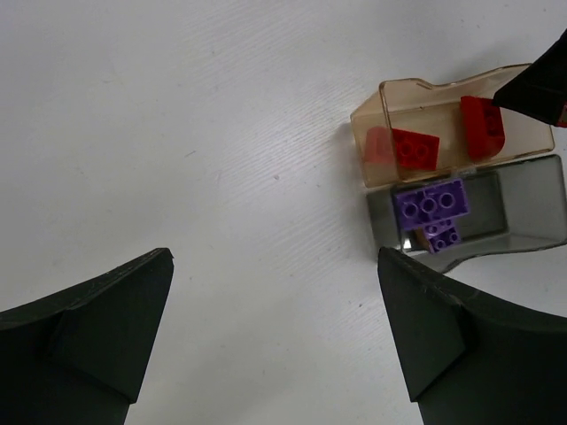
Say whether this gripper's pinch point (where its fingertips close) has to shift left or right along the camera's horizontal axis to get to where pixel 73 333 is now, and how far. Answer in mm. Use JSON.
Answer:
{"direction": "left", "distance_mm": 46}

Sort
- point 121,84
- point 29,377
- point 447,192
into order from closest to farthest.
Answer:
point 29,377, point 447,192, point 121,84

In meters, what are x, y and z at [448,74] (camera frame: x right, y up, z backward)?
(0.169, 0.148, -0.357)

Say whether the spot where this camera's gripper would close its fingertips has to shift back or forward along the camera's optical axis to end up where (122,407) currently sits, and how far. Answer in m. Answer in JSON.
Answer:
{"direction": "back", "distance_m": 0.043}

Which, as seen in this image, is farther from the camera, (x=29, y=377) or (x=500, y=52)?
(x=500, y=52)

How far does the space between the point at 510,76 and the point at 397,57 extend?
0.120 meters

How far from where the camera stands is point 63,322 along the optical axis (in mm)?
79

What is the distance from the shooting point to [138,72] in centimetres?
31.2

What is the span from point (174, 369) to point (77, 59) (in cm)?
28.9

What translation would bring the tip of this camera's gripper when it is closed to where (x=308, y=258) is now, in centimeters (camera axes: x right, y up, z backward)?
(2.7, -2.3, -17.9)

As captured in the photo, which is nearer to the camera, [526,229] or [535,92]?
[535,92]

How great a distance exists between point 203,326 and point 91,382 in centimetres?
22.9

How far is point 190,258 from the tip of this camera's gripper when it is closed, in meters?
0.183

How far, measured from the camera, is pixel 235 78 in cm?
32.4

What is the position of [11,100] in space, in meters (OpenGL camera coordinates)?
(-0.236, 0.101, -0.296)

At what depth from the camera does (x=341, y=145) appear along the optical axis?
0.337 metres

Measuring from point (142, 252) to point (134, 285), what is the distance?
0.206 meters

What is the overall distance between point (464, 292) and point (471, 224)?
0.298 m

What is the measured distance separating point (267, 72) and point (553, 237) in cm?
34.0

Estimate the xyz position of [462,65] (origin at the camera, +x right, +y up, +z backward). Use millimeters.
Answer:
(185, 159, -360)

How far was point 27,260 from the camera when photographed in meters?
0.293

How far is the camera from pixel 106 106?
307mm

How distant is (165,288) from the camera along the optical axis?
144 millimetres

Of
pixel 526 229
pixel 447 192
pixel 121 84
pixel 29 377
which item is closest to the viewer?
pixel 29 377

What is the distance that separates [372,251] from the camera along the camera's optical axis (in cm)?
33.8

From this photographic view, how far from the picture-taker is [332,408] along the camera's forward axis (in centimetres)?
32.6

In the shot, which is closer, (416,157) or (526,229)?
(416,157)
